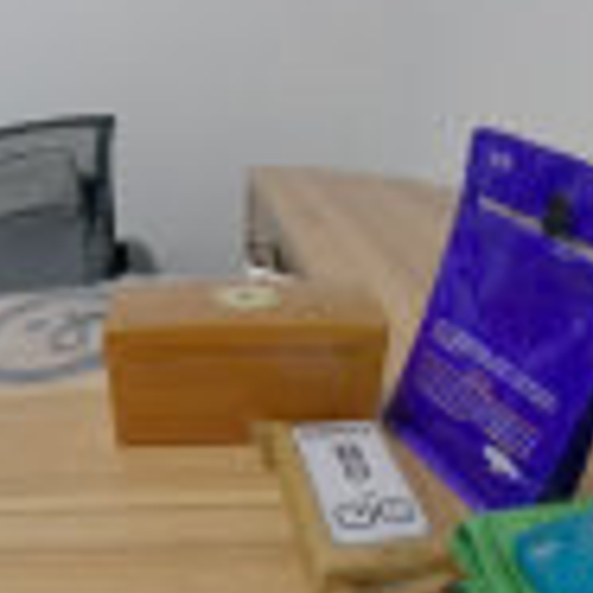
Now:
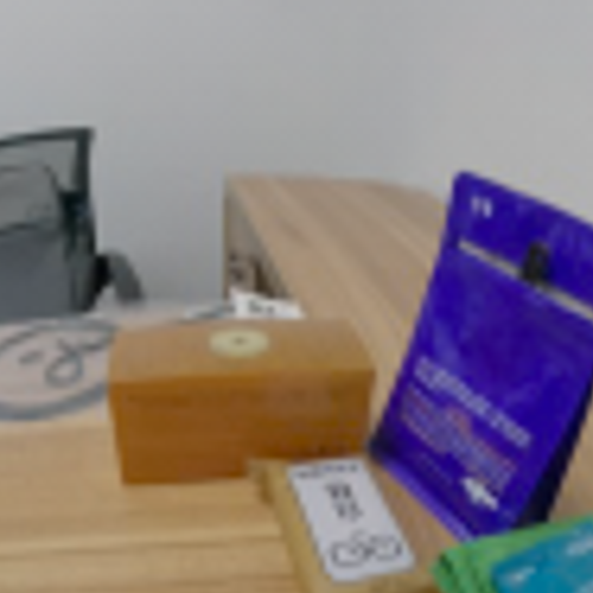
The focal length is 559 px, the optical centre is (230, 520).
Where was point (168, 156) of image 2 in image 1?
[191, 148]
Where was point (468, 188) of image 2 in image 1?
[487, 143]
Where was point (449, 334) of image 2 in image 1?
[468, 294]
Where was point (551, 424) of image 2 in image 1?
[578, 385]
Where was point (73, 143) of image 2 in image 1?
[93, 130]
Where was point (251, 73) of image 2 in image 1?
[276, 67]
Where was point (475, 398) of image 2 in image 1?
[495, 360]
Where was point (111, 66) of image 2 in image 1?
[135, 57]
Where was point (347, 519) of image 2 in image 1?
[355, 480]
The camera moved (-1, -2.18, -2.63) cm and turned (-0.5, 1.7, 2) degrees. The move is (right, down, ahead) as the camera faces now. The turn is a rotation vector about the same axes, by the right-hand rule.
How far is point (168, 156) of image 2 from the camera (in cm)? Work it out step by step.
Same point in image 1: (191, 148)
Lens distortion: too large to triangulate
Depth ≈ 125.0 cm
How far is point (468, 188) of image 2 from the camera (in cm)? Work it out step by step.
Same point in image 1: (487, 143)
Lens distortion: too large to triangulate
Depth ≈ 24.7 cm
